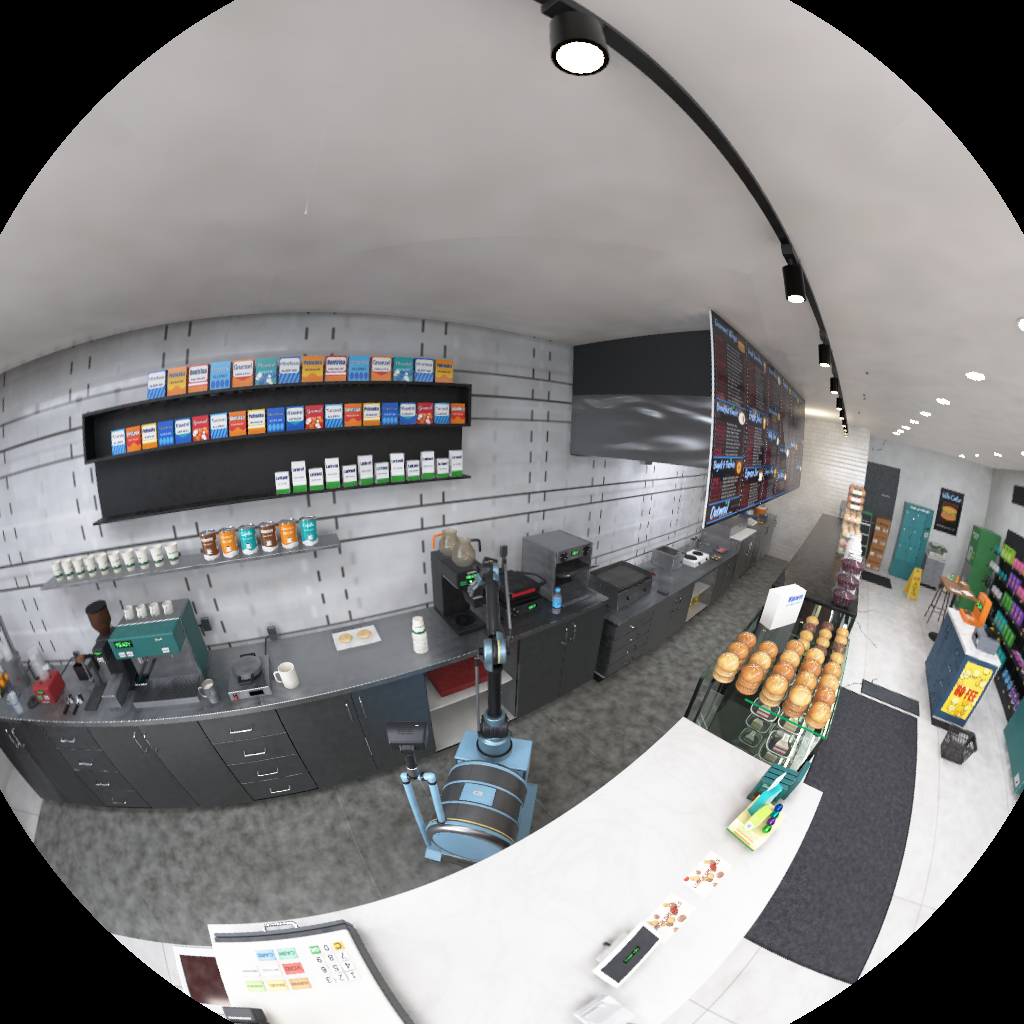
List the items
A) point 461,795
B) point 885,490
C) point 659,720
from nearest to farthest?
point 461,795
point 659,720
point 885,490

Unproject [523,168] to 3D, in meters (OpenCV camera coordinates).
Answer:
(0.029, -0.875, 0.588)

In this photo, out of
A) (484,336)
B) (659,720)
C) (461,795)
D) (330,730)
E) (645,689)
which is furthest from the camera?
(645,689)

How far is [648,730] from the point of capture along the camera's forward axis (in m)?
2.352

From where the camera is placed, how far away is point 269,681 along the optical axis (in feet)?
4.660

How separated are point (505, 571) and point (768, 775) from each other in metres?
1.487

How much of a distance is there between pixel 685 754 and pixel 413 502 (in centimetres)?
208.6

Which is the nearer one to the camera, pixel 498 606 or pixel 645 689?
pixel 498 606

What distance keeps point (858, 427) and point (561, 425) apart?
6334 millimetres

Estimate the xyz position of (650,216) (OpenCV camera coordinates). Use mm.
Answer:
(424, -904, 745)

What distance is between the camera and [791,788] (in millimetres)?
665

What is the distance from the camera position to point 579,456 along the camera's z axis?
3056 millimetres

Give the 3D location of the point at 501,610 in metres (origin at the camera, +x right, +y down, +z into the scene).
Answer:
(-0.073, 0.684, 2.371)

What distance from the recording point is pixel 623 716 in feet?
8.341

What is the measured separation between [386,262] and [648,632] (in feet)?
11.727

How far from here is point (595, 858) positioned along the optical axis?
654 millimetres

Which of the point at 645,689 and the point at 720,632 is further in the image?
the point at 720,632

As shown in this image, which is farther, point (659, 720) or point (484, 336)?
point (659, 720)

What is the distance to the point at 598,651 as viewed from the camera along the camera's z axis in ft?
9.737

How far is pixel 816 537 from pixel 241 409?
5185 mm

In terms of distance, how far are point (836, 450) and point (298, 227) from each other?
8.015 meters

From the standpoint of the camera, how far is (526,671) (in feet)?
7.757

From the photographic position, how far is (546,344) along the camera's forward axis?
258.5 centimetres
